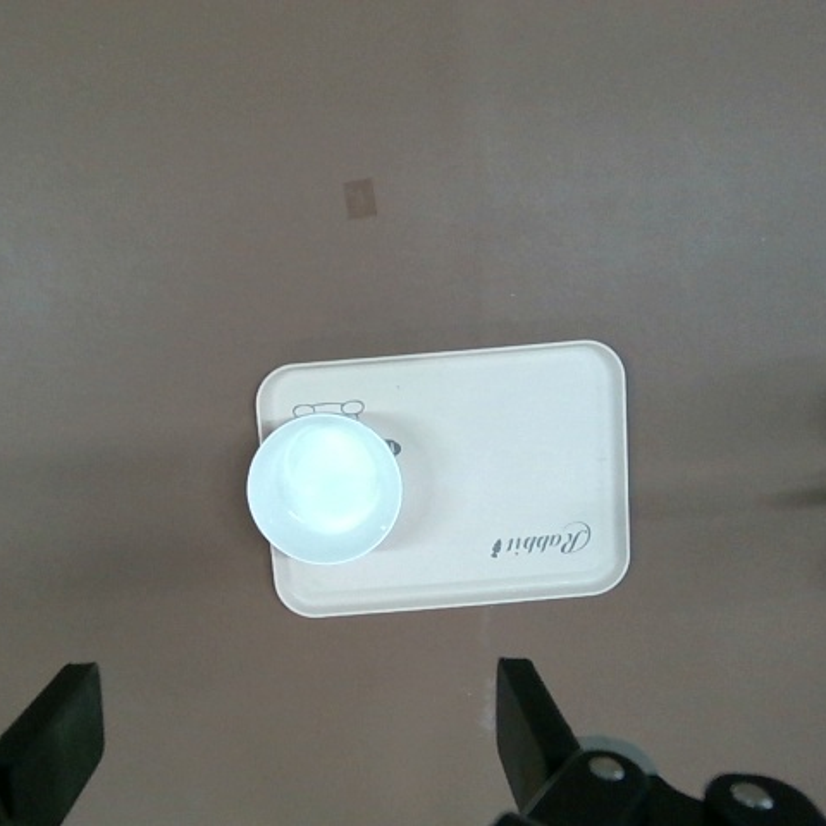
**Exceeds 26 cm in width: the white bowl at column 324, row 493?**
No

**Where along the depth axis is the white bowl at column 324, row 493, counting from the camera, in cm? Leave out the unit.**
55.2

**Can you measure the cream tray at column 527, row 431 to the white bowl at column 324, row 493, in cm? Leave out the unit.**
17.8

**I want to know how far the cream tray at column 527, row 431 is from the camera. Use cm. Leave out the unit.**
56.1

